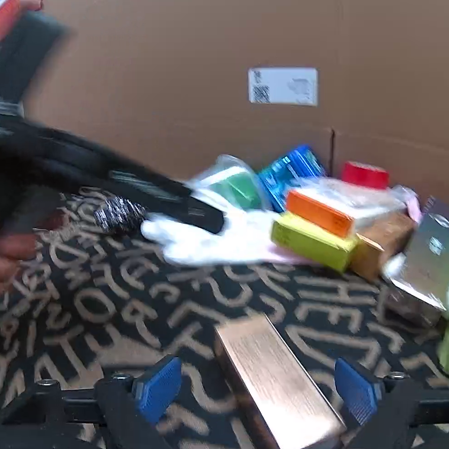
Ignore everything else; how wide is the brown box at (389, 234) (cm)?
Edge to edge, the brown box at (389, 234) spans 3.2 centimeters.
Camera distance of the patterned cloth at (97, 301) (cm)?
The camera sees the patterned cloth at (97, 301) at a depth of 22.0 centimeters.
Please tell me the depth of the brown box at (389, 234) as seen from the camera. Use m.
In camera coordinates, the brown box at (389, 234) has a depth of 0.257 meters.
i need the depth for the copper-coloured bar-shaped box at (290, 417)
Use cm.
The copper-coloured bar-shaped box at (290, 417) appears at a camera distance of 11.5 centimeters.
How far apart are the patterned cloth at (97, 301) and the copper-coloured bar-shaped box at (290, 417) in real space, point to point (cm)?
Between the patterned cloth at (97, 301) and the copper-coloured bar-shaped box at (290, 417), the distance is 17.1 centimeters.
